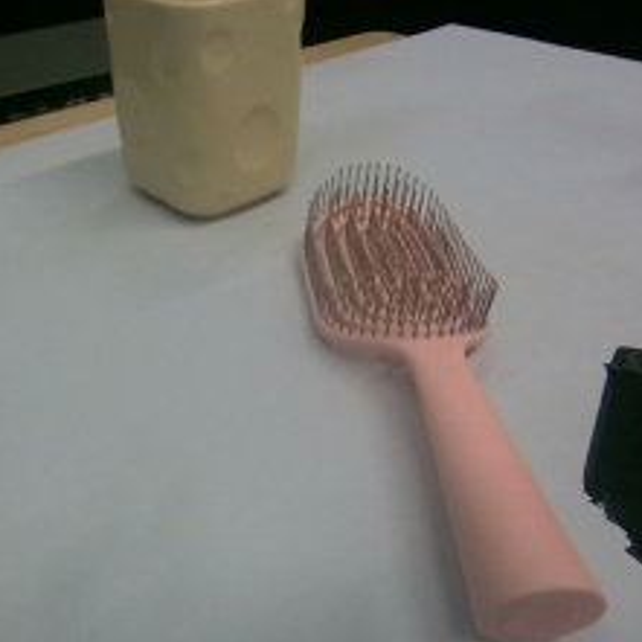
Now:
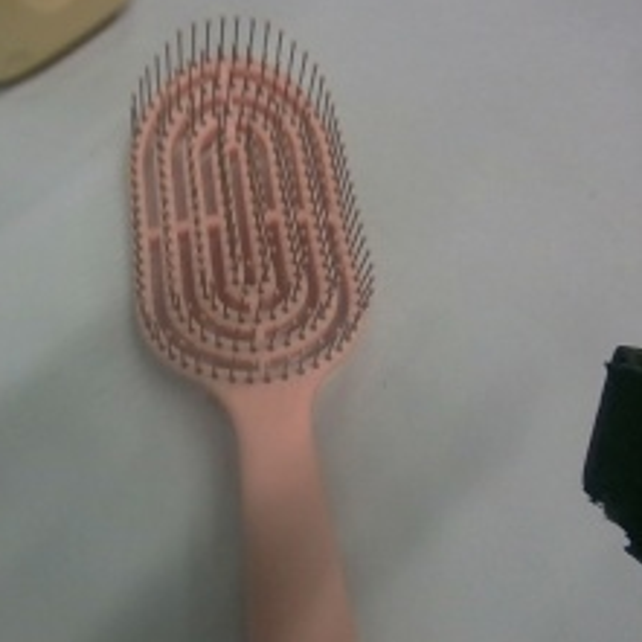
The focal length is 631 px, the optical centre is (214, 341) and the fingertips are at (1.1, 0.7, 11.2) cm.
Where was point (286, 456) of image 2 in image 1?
[458, 379]
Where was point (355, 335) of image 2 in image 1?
[486, 330]
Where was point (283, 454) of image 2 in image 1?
[455, 378]
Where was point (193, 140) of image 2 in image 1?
[351, 232]
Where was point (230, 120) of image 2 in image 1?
[377, 223]
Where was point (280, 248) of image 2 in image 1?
[420, 288]
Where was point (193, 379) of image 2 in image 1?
[369, 342]
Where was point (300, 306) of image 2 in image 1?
[441, 312]
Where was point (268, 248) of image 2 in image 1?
[411, 288]
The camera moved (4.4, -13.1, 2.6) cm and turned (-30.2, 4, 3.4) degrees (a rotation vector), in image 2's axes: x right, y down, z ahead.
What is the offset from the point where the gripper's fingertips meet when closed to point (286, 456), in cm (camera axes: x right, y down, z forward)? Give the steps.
In image 1: (458, 379)
Lens distortion: small
Corrected for the turn = (458, 379) rotated by (30.2, -4, -3.4) degrees = (425, 11)
Disparity in y = 11 - 456 = -445 px
Pixels from centre = 11 - 341 = -330 px
Depth = (focal length × move down - pixels from centre × move ahead) / disparity = (631 × (-13.1) - (-330) × 2.6) / (-445) = (-8266.1 - (-858)) / (-445) = -7408.1 / (-445) = 16.6 cm
Right of the camera = (x - centre x) × depth / focal length = (286 - 214) × 16.6 / 631 = 1.9 cm
Down from the camera = (y - centre y) × depth / focal length = (456 - 341) × 16.6 / 631 = 3.0 cm
Offset = (right, down, depth) - fingertips = (1.9, 3.0, 16.6) - (1.1, 0.7, 11.2) = (0.8, 2.3, 5.4) cm
Between the fingers? no
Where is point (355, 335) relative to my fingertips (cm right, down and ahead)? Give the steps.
In image 1: (486, 330)
Lens distortion: small
Corrected for the turn = (486, 330) rotated by (30.2, -4, -3.4) degrees = (464, -54)
Disparity in y = -54 - 335 = -389 px
Pixels from centre = -54 - 341 = -395 px
Depth = (focal length × move down - pixels from centre × move ahead) / disparity = (631 × (-13.1) - (-395) × 2.6) / (-389) = (-8266.1 - (-1027)) / (-389) = -7239.1 / (-389) = 18.6 cm
Right of the camera = (x - centre x) × depth / focal length = (355 - 214) × 18.6 / 631 = 4.2 cm
Down from the camera = (y - centre y) × depth / focal length = (335 - 341) × 18.6 / 631 = -0.2 cm
Offset = (right, down, depth) - fingertips = (4.2, -0.2, 18.6) - (1.1, 0.7, 11.2) = (3.1, -0.9, 7.4) cm
Between the fingers? no
